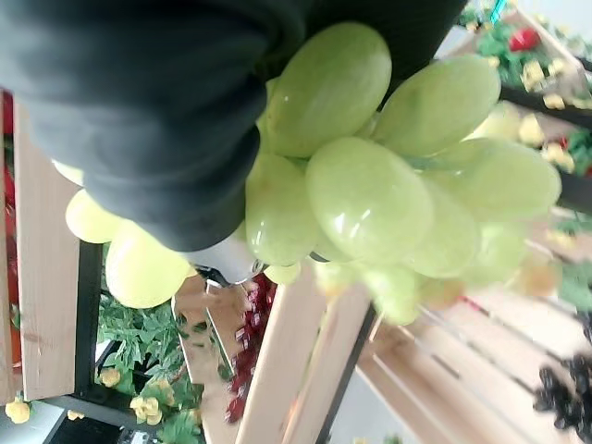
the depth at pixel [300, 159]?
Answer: 8.9 cm.
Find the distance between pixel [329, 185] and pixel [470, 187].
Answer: 4.6 cm.
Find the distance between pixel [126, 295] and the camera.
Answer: 10.0 cm.
